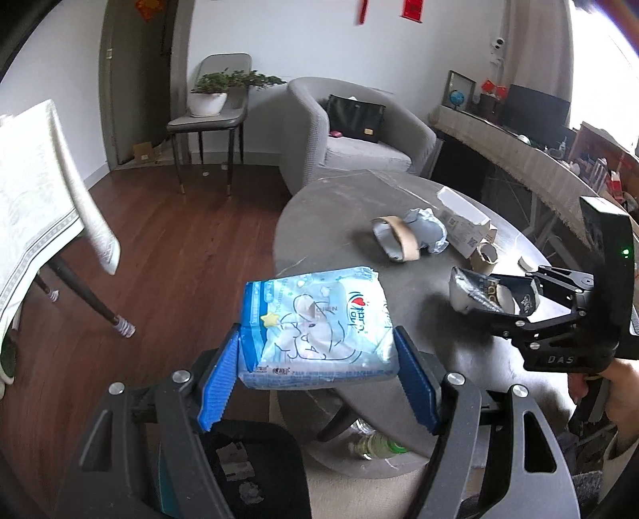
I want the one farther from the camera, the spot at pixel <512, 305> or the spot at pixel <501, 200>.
Looks like the spot at pixel <501, 200>.
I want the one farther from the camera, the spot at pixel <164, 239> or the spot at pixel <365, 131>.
Looks like the spot at pixel <365, 131>.
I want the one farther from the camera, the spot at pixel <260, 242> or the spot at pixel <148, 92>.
Looks like the spot at pixel <148, 92>.
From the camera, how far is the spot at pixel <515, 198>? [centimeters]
113.5 centimetres or so.
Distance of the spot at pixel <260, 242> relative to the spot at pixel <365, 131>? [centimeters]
My estimate is 80.6 centimetres.
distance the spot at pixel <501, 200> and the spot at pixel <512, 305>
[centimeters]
Somewhere around 159.4 centimetres.
